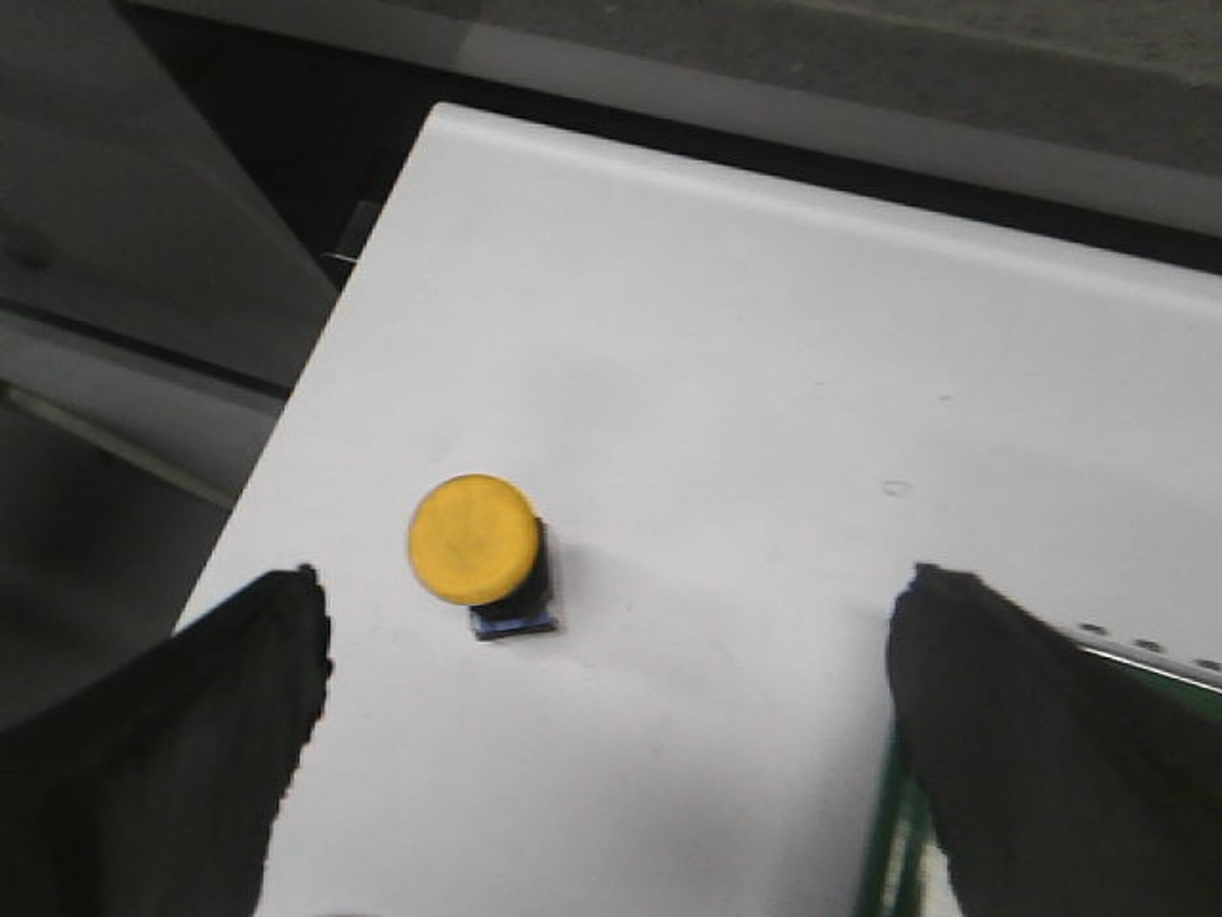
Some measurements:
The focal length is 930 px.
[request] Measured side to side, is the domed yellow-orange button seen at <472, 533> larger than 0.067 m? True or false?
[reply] false
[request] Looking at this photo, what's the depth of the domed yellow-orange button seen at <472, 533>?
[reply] ~0.265 m
